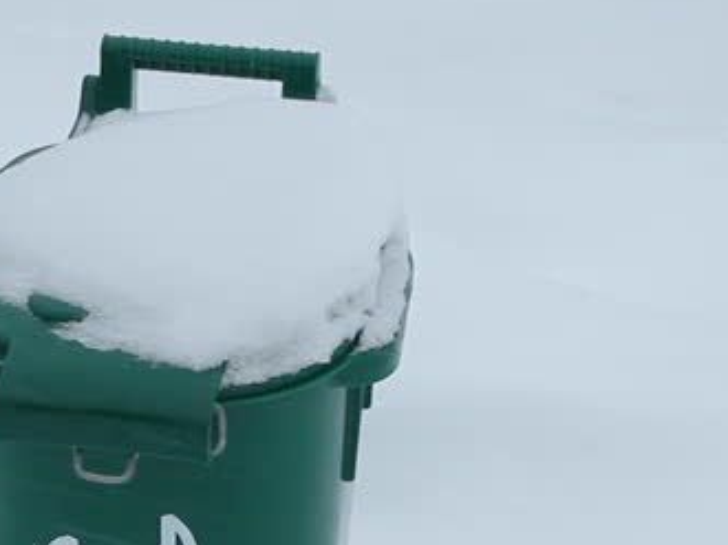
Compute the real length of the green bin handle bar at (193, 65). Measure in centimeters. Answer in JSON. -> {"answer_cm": 21.4}
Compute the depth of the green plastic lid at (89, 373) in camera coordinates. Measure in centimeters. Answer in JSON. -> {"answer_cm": 105.1}
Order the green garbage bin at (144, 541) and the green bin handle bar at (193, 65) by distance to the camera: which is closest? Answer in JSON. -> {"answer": "green garbage bin"}
